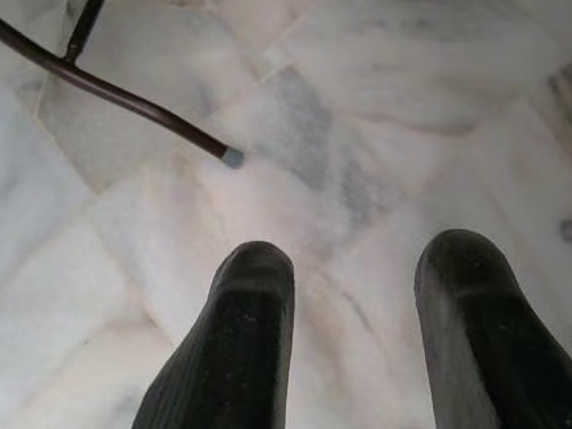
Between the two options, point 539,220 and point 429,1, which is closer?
point 539,220

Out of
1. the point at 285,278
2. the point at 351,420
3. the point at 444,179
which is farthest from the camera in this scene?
the point at 444,179

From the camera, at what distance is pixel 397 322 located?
25.60 inches

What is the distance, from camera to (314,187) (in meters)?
0.721

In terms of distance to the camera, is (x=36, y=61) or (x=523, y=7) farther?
(x=523, y=7)

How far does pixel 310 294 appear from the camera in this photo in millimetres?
676

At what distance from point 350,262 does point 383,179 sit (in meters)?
0.122

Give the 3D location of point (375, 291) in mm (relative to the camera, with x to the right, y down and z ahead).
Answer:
(112, 97, 666)

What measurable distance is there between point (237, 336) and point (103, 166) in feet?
2.476

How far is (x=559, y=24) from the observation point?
2.604 feet

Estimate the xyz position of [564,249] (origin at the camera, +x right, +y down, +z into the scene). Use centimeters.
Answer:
(34.8, 4.4, 64.8)

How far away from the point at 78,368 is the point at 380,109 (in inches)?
20.72

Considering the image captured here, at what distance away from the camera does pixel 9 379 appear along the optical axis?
2.307 ft

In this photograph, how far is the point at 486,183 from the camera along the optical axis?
69.1cm

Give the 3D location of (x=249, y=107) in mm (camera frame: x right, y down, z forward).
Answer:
(-50, -151, 776)

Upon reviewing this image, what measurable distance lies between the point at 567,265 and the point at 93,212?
62.4 centimetres

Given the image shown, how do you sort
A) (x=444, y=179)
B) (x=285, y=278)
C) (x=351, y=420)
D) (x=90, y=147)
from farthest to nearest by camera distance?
(x=90, y=147), (x=444, y=179), (x=351, y=420), (x=285, y=278)

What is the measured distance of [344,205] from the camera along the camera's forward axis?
0.706m

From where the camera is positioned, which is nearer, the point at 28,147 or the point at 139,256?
the point at 139,256

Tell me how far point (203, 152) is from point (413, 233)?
0.308 metres

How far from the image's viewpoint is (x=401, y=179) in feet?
2.324

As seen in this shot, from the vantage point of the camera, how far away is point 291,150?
74.3cm

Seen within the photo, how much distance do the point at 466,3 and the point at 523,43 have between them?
108 mm
